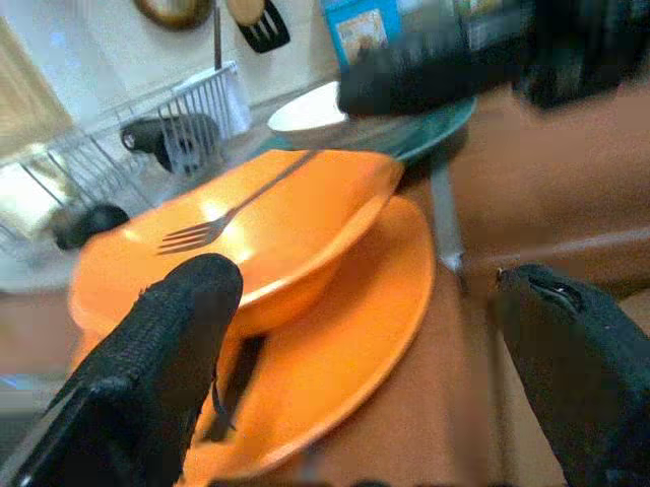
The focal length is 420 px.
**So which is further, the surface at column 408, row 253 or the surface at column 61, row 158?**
surface at column 61, row 158

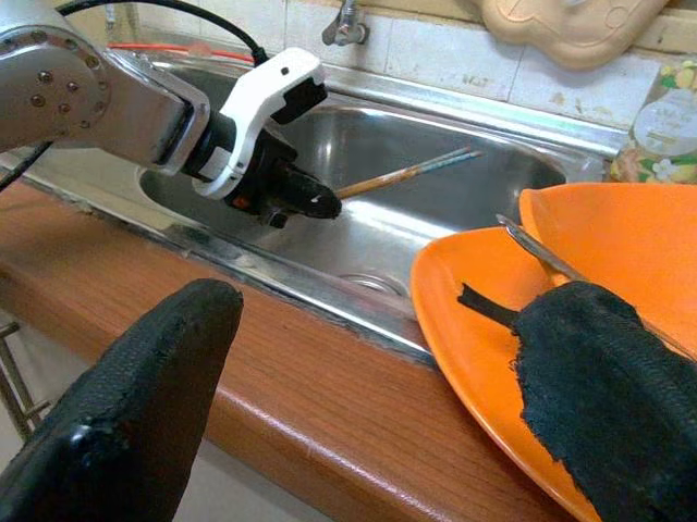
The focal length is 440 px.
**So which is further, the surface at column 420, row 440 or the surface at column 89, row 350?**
surface at column 89, row 350

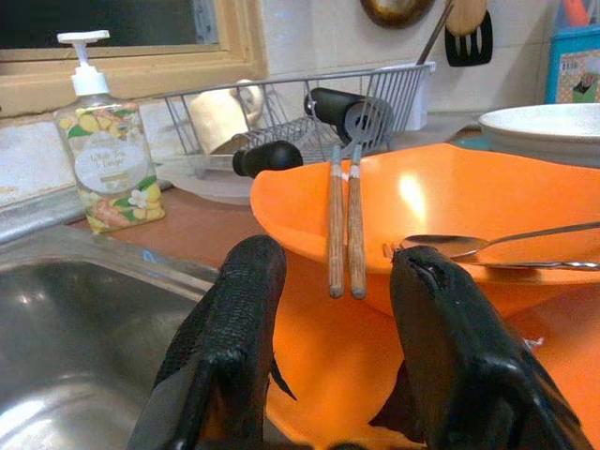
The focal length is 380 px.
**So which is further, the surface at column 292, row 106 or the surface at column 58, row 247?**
surface at column 292, row 106

